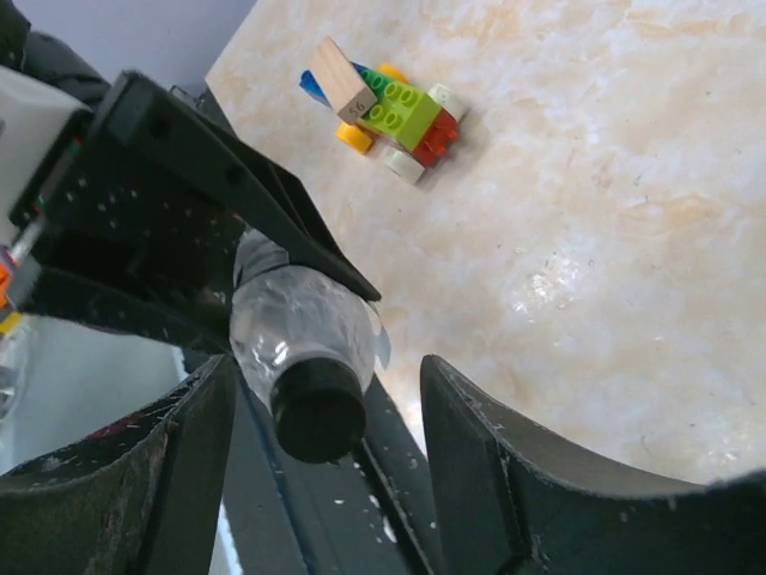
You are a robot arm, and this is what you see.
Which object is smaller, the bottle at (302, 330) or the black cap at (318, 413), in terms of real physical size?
The black cap
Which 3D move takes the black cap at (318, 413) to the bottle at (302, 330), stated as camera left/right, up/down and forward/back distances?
Left: 0.01 meters; up: 0.02 meters; forward: 0.02 meters
